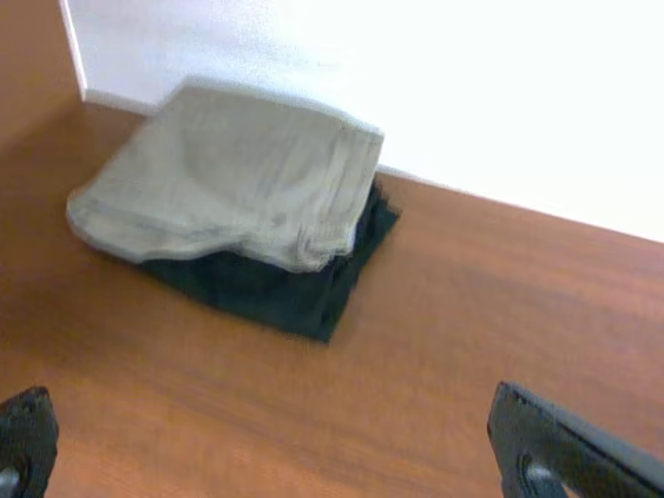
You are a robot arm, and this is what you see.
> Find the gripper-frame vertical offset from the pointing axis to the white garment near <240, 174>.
Down: 7.1 cm
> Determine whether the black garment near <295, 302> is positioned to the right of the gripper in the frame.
Yes
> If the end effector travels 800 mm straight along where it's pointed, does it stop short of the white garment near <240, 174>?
No
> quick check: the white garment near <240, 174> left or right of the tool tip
Left
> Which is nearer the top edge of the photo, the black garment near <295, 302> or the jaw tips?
The black garment near <295, 302>
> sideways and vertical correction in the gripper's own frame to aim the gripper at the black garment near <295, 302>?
Right: 1.7 cm; down: 15.5 cm
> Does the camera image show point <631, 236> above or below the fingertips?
Above
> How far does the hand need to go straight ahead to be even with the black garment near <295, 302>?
28.6 cm
